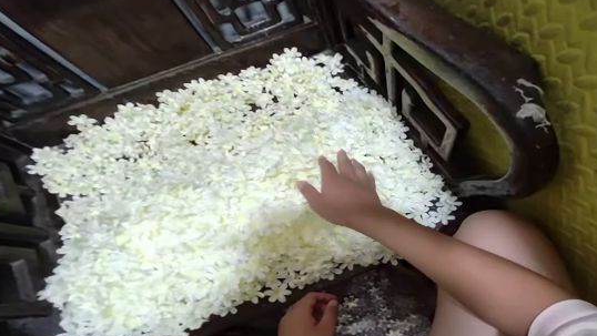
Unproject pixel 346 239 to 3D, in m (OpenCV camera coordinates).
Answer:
(0.063, 0.124, 0.442)

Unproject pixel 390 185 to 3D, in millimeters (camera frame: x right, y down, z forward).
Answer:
(134, 31, 492)

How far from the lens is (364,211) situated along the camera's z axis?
35.4cm

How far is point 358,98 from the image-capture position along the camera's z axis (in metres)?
0.536

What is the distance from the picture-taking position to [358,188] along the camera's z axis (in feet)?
1.274

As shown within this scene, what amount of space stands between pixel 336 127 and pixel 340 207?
0.168m

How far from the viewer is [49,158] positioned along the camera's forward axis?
2.194 ft

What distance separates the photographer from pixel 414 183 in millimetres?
484

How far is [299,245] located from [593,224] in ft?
1.071

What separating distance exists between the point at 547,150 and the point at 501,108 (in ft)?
0.181

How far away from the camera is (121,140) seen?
647 millimetres

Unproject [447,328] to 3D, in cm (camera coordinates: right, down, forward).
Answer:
(15.9, 23.1, 32.8)

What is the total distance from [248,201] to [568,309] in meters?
0.338

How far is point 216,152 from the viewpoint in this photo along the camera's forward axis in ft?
1.817

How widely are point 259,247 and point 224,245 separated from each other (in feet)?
0.149

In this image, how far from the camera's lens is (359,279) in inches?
30.09

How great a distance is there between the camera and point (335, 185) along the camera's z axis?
1.309 ft

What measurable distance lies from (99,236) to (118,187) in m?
0.162
